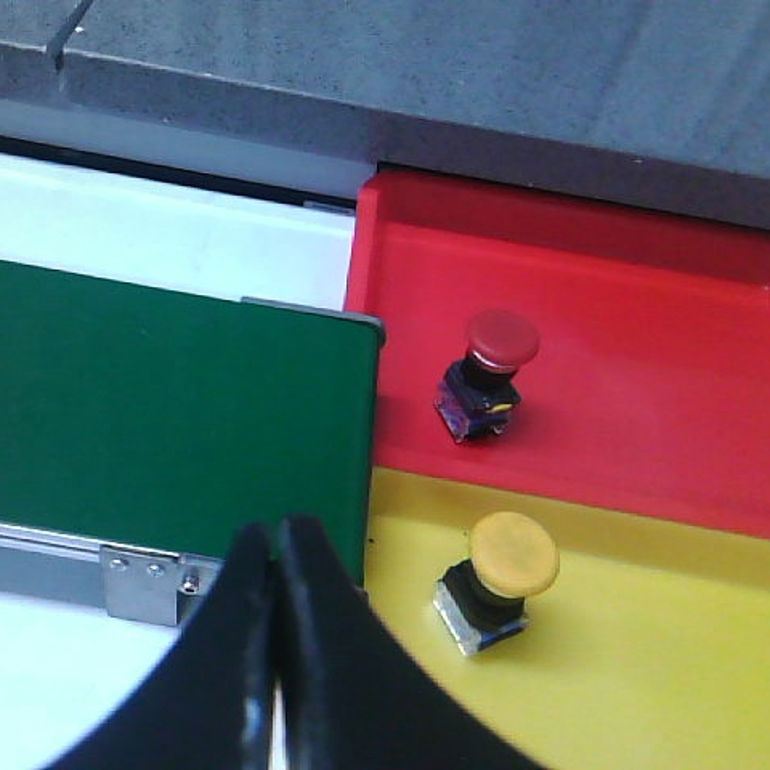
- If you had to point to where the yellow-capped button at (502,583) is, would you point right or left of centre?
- right
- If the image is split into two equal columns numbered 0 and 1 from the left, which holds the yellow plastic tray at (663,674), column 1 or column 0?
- column 1
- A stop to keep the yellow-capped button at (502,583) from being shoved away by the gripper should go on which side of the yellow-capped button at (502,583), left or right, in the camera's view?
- right
